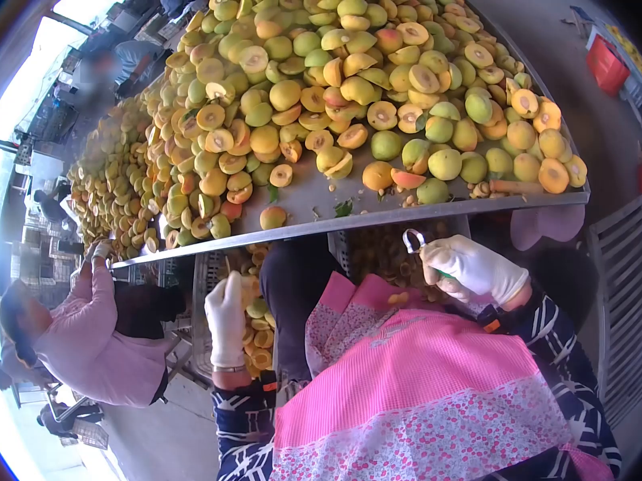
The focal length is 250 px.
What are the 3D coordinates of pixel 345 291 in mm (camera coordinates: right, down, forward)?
(48, 100, 474)

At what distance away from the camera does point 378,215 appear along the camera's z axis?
415 mm

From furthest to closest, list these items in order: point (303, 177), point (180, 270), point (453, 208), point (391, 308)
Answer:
point (180, 270) > point (303, 177) > point (391, 308) > point (453, 208)

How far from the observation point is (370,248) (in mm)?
738

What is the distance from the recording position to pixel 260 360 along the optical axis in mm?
699

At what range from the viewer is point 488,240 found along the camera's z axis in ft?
2.232

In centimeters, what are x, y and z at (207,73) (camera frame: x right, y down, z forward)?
(-25.4, -37.9, 41.6)

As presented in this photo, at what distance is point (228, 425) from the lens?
0.975 feet

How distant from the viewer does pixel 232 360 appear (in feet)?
1.125

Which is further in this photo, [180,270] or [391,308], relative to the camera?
[180,270]

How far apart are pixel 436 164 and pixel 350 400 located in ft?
1.246

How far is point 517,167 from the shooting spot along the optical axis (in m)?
0.343

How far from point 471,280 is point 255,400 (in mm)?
376

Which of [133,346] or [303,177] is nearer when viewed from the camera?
[303,177]

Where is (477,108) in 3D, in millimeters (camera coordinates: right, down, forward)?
(282, -245, 335)

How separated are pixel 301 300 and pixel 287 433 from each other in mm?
267

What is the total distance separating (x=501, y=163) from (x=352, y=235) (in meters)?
0.511

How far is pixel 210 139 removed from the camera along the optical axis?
1.491 feet

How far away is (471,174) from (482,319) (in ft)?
0.857

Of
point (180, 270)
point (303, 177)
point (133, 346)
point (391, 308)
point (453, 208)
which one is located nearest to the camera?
point (453, 208)

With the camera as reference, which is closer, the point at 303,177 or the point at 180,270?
the point at 303,177

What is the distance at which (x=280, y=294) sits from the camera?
0.461m

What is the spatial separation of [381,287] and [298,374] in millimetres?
254
